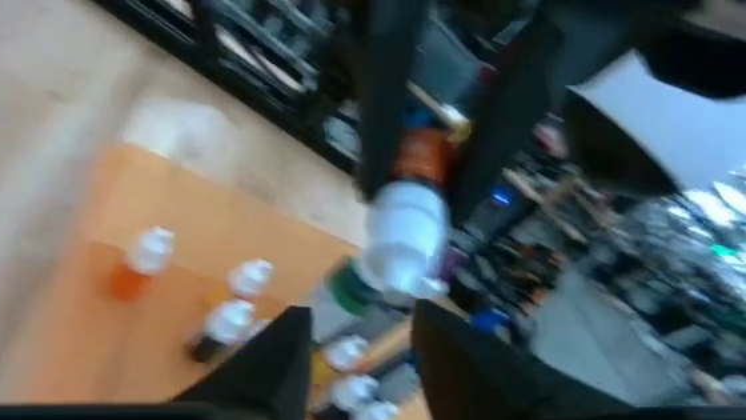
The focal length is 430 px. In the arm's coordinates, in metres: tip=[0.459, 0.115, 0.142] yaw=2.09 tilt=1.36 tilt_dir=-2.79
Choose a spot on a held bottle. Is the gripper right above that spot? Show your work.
Held bottle: at (406, 240)
Where the gripper would land: (363, 316)
Offset right in the image ~ -0.009 m, after correcting for the viewing angle (in raw pixels, the point is right of the landing spot)
Offset up in the image ~ -0.004 m
Image right, in the arm's axes = (cos(yaw), sin(yaw)) = (cos(2.09), sin(2.09)) = (-0.496, 0.868)
Image up, in the arm's axes = (-sin(yaw), cos(yaw)) = (-0.868, -0.496)
Move = offset right * image right + offset up * image up = -0.009 * (-0.496, 0.868) + (-0.004) * (-0.868, -0.496) = (0.008, -0.006) m
Goal = tip + move = (0.459, 0.115) + (0.008, -0.006) = (0.467, 0.109) m
Distance to move = sqrt(0.008**2 + (-0.006)**2) = 0.010 m
Lined up (within 0.02 m)? 0.010 < 0.02, so yes
